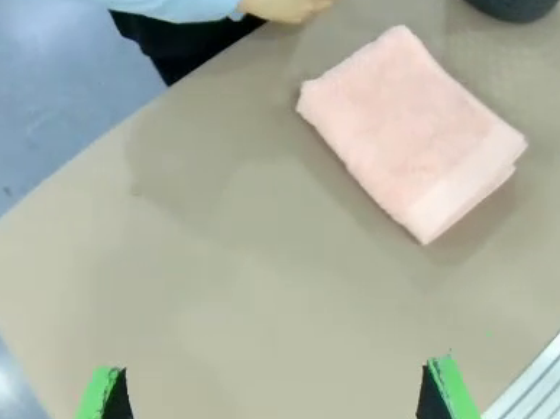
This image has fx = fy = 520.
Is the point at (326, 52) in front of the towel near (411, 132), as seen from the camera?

no

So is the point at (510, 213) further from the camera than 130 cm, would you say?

no

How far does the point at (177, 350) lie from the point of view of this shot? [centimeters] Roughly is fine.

roughly 59 cm

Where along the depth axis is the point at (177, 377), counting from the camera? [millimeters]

roughly 582 mm

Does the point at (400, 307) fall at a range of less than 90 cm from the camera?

yes

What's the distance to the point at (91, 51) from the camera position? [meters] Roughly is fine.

roughly 1.85 m

